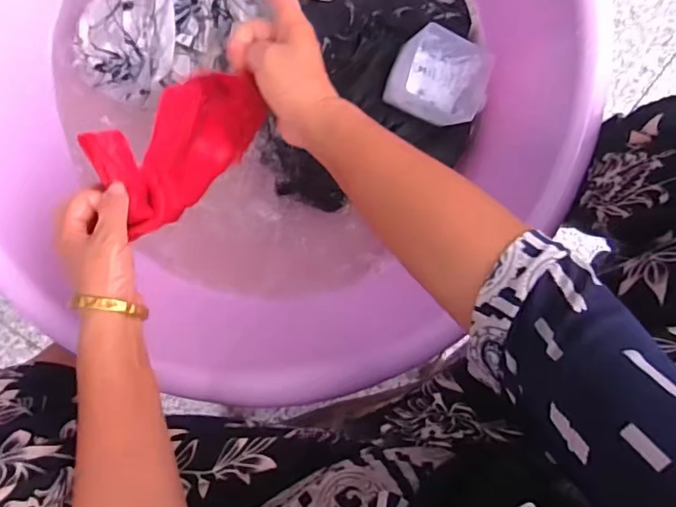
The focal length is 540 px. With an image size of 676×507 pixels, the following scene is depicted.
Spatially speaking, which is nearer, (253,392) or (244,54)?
(244,54)

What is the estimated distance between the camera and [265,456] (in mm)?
405

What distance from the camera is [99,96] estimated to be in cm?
56.9

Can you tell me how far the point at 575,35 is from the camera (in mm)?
444

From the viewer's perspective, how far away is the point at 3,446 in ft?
1.197

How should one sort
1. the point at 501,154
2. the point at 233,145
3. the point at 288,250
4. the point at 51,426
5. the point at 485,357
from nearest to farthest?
the point at 485,357, the point at 51,426, the point at 233,145, the point at 501,154, the point at 288,250

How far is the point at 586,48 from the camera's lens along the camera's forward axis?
0.438 m

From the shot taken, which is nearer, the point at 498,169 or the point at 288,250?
the point at 498,169

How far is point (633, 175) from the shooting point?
0.410 meters

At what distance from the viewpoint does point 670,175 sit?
1.239 ft

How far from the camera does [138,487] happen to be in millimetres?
348

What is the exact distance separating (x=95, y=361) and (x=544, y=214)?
1.231 feet

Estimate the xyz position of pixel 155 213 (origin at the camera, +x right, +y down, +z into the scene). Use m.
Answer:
(-0.153, -0.034, 0.447)

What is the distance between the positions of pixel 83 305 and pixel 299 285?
270 millimetres

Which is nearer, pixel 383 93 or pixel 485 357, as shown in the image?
pixel 485 357

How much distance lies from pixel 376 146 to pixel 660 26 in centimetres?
47.9

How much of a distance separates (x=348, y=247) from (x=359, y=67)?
0.192m

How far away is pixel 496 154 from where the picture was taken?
0.547 meters

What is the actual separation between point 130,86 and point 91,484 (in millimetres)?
403

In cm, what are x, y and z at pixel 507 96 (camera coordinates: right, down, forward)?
(16.4, -15.3, 53.4)

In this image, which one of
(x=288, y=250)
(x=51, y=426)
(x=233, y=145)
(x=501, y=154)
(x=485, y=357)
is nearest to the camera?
(x=485, y=357)

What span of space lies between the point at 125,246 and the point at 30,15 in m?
0.296

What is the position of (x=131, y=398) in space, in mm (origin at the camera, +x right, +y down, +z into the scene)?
(-144, 100, 369)
